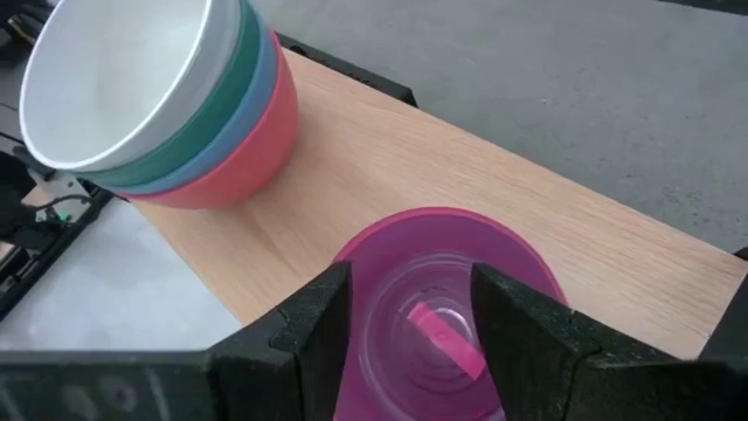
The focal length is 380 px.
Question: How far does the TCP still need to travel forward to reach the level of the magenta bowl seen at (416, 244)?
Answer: The axial distance from the jaws to the magenta bowl seen at (416, 244) is 0.092 m.

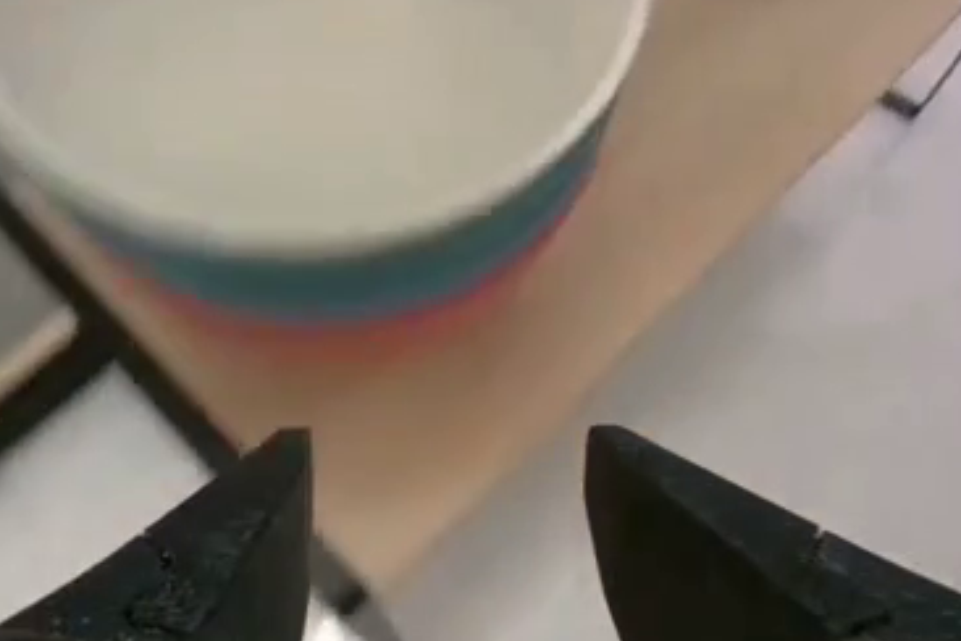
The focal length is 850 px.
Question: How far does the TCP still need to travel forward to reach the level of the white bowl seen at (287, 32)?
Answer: The axial distance from the jaws to the white bowl seen at (287, 32) is 0.125 m.

